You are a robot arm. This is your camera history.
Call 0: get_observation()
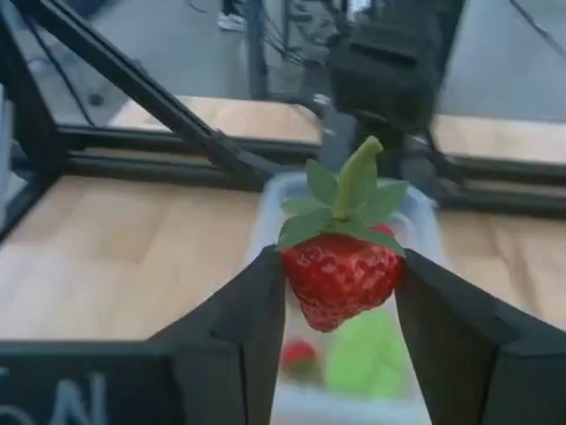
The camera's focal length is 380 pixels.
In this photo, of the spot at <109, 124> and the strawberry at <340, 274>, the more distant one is the spot at <109, 124>.
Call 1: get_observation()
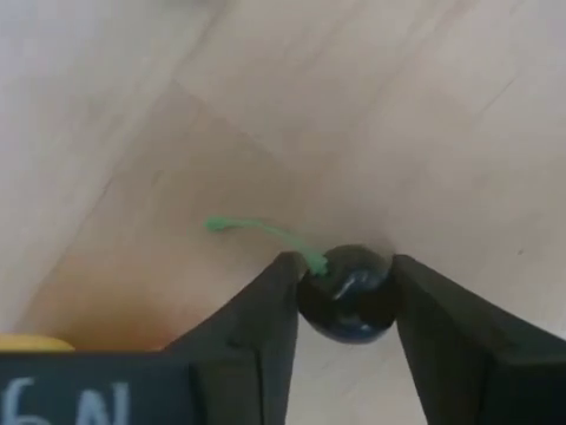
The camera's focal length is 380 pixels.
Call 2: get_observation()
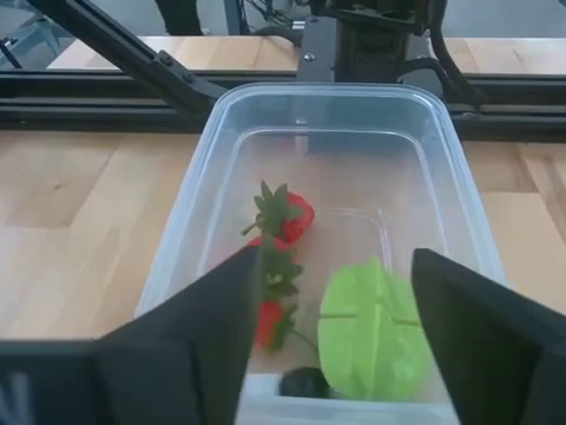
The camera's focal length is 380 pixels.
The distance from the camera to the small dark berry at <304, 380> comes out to 17.4 centimetres.
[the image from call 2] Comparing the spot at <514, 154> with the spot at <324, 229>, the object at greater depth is the spot at <514, 154>.
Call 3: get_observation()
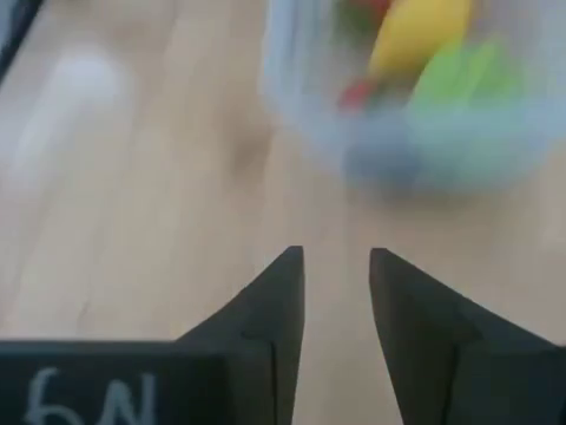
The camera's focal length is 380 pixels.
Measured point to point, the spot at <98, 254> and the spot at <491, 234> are 21.6 centimetres apart.
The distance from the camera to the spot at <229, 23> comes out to 29.5 centimetres.
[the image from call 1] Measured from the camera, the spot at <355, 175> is 9.5 centimetres away.
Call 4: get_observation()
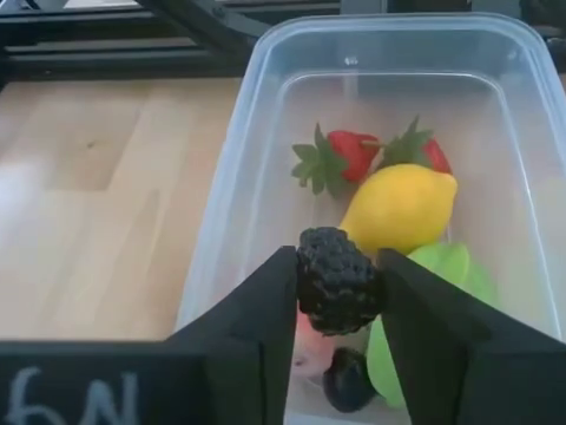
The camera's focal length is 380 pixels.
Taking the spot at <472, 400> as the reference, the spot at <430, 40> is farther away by 12.2 centimetres.
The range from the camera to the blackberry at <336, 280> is 9.3 centimetres.
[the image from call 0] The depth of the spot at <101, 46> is 34.0 centimetres.
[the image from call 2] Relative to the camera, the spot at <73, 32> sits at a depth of 28.3 centimetres.
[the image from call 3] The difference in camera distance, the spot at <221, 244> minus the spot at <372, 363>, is 4.3 centimetres.
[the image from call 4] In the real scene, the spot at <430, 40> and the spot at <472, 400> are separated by 17.0 centimetres, point to point.
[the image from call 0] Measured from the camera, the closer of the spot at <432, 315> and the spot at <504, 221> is the spot at <432, 315>.
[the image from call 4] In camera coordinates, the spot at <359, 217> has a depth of 17.7 centimetres.
